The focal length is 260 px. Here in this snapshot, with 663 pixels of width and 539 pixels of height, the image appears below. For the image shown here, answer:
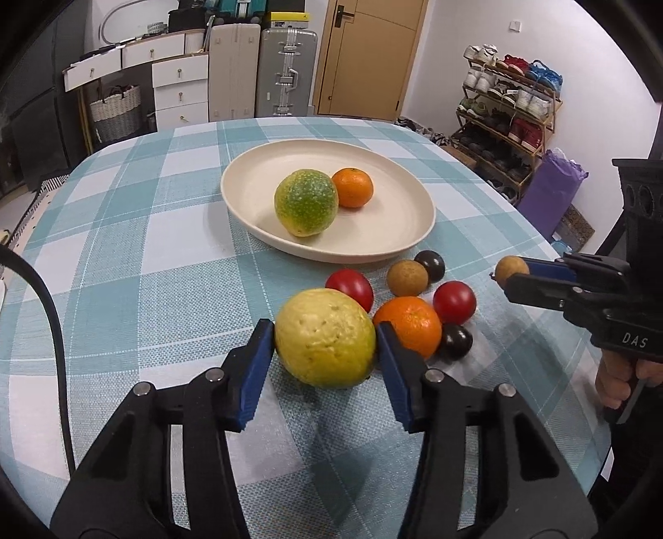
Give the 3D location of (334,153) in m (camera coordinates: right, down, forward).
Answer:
(0.014, -0.155, 0.349)

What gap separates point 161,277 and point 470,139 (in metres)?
2.298

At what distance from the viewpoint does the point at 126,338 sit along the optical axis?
0.143 metres

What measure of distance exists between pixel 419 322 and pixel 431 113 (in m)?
2.957

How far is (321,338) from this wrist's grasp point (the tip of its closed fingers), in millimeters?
30

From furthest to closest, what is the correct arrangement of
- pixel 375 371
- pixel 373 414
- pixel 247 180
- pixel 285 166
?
pixel 285 166
pixel 247 180
pixel 375 371
pixel 373 414

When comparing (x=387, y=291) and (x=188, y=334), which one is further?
(x=387, y=291)

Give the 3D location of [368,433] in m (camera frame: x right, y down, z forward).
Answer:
(0.027, 0.109, 0.132)

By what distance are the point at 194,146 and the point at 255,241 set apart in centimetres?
27.2

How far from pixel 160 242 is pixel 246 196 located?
10.5 centimetres

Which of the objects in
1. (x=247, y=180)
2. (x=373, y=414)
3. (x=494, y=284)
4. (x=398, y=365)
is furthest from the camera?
(x=247, y=180)

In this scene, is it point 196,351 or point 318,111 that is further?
point 318,111

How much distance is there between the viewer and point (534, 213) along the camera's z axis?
1299 mm

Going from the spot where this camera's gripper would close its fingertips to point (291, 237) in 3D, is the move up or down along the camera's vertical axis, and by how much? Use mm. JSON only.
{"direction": "up", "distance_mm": 55}

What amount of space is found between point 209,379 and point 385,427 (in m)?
0.122

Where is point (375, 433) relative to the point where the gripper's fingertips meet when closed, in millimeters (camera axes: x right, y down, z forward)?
(33, 75, 1)

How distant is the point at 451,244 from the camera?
0.273 meters

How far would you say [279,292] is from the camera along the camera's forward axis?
19.7cm

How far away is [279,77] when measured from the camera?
1.756m

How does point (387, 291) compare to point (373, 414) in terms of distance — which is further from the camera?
point (387, 291)

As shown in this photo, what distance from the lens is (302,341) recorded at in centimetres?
10.2

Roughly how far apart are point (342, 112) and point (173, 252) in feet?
9.088

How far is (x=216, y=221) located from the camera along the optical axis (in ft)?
0.793

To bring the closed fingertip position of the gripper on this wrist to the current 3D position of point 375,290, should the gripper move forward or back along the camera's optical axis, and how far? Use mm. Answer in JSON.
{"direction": "forward", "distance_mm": 80}

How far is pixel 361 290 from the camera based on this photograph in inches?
6.75

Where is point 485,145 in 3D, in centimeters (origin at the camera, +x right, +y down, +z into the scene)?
(131.2, -93.3, 163.1)

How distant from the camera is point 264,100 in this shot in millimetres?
1874
